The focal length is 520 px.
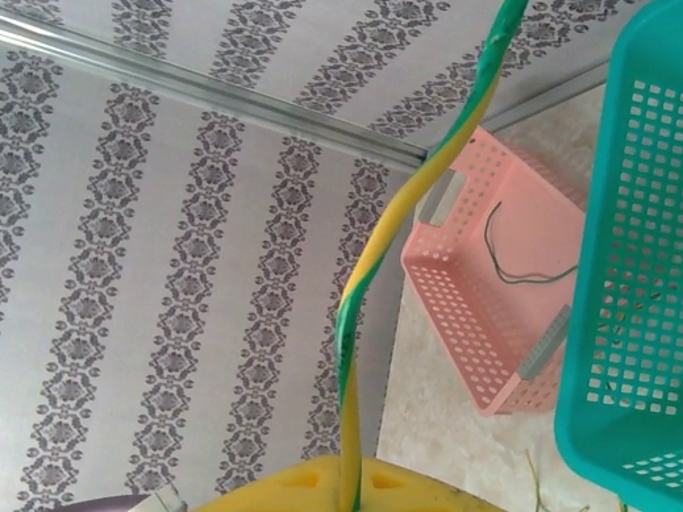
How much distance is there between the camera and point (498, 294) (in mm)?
634

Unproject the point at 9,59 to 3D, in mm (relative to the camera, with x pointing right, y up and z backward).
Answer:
(-463, 273, -733)

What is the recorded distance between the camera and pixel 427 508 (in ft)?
0.226

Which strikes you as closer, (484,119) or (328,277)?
(484,119)

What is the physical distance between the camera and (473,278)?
2.255 ft

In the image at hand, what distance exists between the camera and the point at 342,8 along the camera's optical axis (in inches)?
23.32

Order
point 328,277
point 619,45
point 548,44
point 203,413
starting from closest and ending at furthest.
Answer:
1. point 619,45
2. point 548,44
3. point 203,413
4. point 328,277

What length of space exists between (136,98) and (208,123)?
0.363 ft

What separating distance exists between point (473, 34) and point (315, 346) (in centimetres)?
53.0

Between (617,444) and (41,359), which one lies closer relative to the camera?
(617,444)

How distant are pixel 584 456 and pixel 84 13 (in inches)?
29.98

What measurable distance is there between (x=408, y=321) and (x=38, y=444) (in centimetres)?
57.0

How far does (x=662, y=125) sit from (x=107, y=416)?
766mm

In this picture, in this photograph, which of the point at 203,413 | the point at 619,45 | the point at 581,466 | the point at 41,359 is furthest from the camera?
the point at 203,413

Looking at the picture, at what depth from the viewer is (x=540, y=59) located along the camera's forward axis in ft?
2.005

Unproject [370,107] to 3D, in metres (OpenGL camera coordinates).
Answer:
(0.045, 0.231, -0.822)

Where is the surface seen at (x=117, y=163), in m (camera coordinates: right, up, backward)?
(-0.334, 0.137, -0.779)

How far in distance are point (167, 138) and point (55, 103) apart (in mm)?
158

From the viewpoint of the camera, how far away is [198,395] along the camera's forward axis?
2.622ft

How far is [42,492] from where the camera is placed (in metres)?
0.709

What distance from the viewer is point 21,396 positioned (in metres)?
0.710

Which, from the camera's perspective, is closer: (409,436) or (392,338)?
(409,436)

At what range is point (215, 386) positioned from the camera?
810mm
